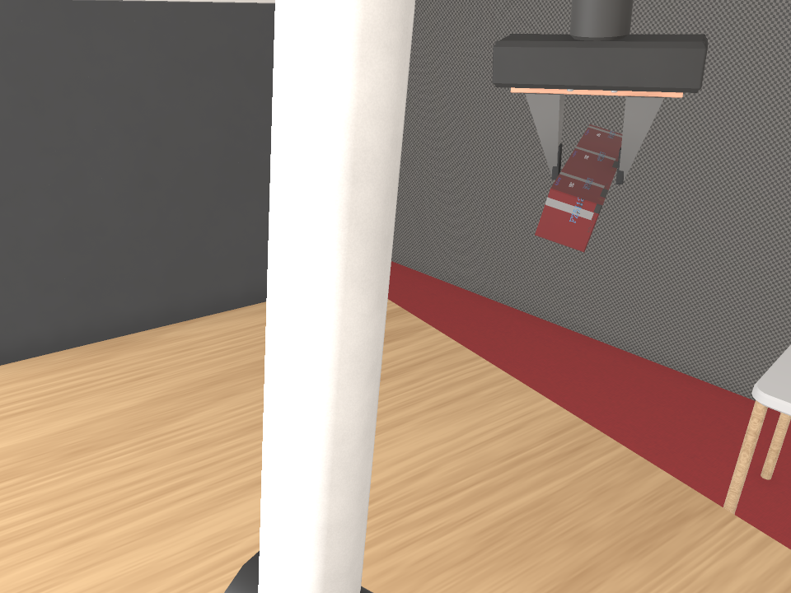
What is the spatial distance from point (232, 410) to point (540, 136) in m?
0.411

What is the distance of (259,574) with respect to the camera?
36.1cm

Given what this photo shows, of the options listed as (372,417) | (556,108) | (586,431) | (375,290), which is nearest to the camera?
(375,290)

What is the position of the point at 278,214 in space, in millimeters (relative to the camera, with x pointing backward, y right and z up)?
(-285, -48, 33)

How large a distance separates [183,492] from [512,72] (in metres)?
0.454

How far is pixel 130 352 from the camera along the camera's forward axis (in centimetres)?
83.1

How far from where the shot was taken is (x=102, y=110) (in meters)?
0.757

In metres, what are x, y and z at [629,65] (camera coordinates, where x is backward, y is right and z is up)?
(-0.531, 0.178, 0.175)

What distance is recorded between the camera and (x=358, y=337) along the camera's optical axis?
0.977 ft

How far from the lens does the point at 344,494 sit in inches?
12.78

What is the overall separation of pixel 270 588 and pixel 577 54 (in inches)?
17.11

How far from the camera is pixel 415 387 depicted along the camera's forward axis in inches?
30.94

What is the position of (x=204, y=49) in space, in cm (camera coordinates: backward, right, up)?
(-79.8, -21.8, 28.2)

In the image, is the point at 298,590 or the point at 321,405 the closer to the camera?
the point at 321,405

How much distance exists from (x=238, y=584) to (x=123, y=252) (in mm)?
553

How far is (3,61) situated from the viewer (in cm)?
68.7

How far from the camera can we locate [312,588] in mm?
339

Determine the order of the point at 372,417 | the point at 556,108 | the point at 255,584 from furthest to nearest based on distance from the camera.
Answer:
the point at 556,108, the point at 255,584, the point at 372,417

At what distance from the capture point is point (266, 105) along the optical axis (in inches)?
34.15

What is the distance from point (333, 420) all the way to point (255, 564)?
12.7 cm

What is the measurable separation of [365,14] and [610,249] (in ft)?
8.292

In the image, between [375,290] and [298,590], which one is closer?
[375,290]
